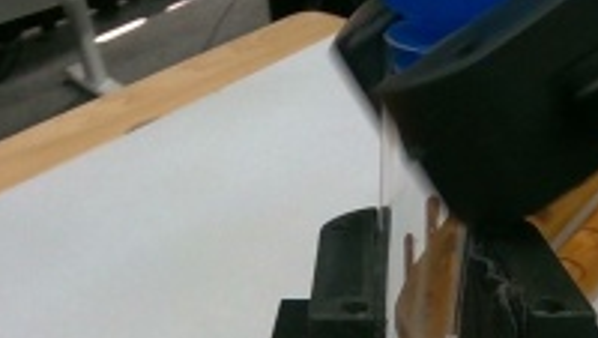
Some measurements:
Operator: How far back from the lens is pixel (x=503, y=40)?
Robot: Looks like 7.0 cm.
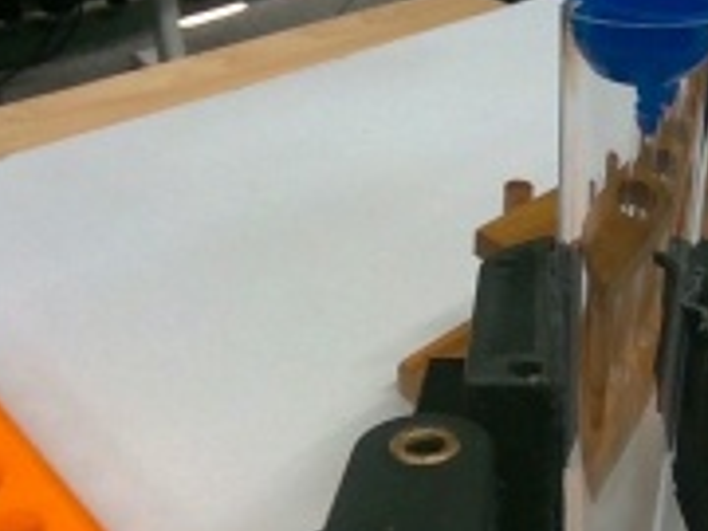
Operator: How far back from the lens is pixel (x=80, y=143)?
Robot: Looks like 45.9 cm.
